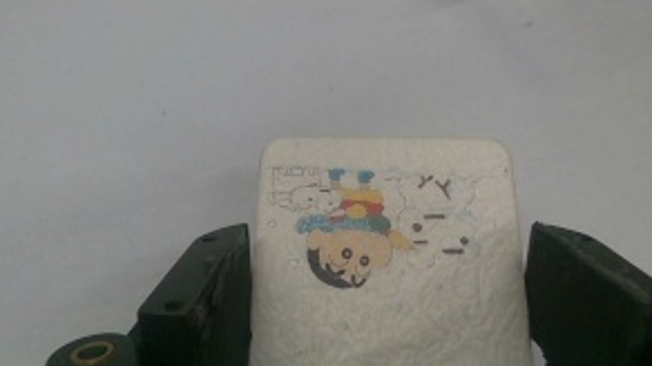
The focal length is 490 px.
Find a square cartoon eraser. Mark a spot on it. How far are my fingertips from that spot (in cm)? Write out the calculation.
Where the fingertips would meet: at (382, 260), depth ≈ 11.2 cm
Square cartoon eraser: at (389, 302), depth ≈ 8.9 cm
Forward = object depth - fingertip depth = 8.9 - 11.2 = -2.3 cm
Right of the fingertips ≈ -0.1 cm
Down from the fingertips ≈ 0.7 cm
Distance = √(forward² + right² + down²) = √((-2.3)² + (-0.1)² + 0.7²) = 2.4 cm
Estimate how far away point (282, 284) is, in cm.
9.0
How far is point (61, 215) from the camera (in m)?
0.140
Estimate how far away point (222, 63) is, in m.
0.163
